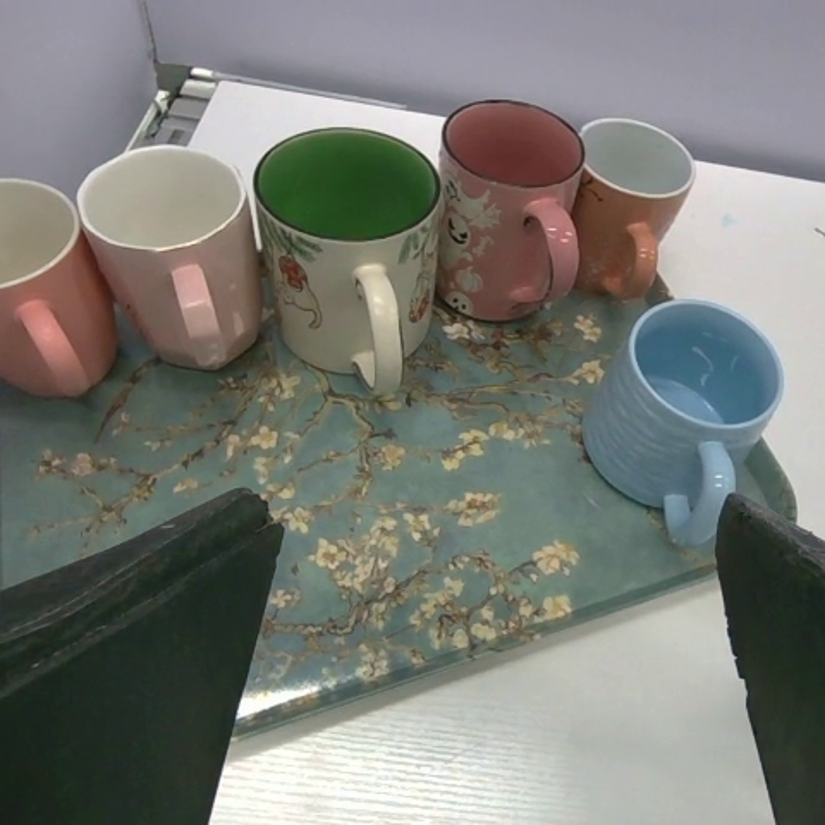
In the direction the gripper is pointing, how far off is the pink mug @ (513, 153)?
around 34.1 centimeters
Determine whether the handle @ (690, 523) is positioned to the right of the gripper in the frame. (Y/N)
Y
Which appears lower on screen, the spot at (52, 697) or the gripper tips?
the spot at (52, 697)
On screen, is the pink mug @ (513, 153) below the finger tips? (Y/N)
N
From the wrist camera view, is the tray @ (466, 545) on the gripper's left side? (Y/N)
Y
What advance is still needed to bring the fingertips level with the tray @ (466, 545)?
around 12.8 centimeters
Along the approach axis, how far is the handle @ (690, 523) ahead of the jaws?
around 13.3 centimeters
